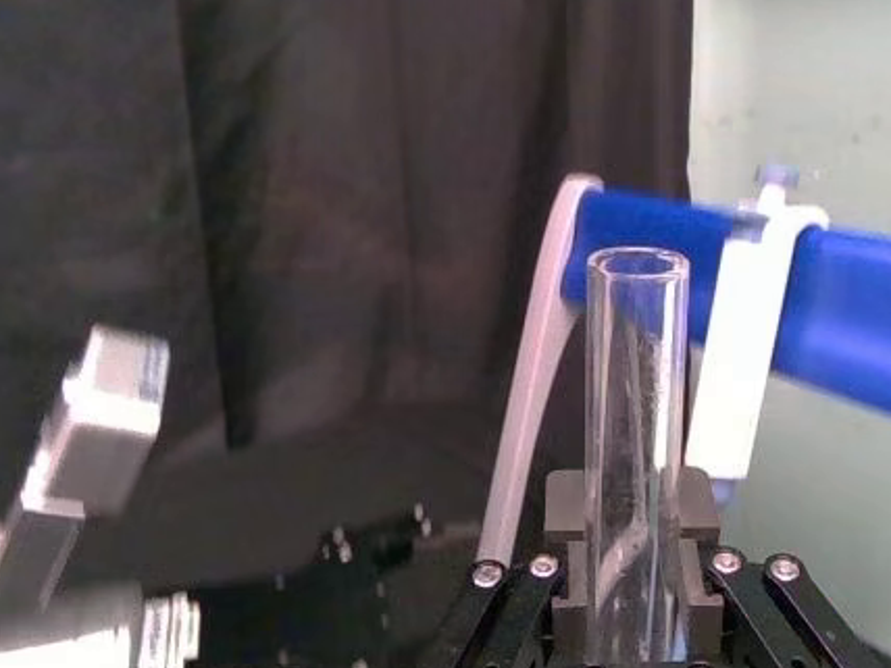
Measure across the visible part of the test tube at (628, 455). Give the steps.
Real span ≈ 1.6 cm
Edges: (585, 455), (679, 456)
Span in pixels = √((679 - 585)² + (456 - 455)²) = 94 px
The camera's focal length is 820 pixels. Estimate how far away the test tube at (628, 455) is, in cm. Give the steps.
Depth = focal length · real span / span in pixels = 820 · 1.6 / 94 = 14.0 cm
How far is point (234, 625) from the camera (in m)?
0.332
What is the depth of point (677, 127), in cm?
89.0
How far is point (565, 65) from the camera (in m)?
0.853
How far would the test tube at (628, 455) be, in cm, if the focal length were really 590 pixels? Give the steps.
Depth = focal length · real span / span in pixels = 590 · 1.6 / 94 = 10.0 cm
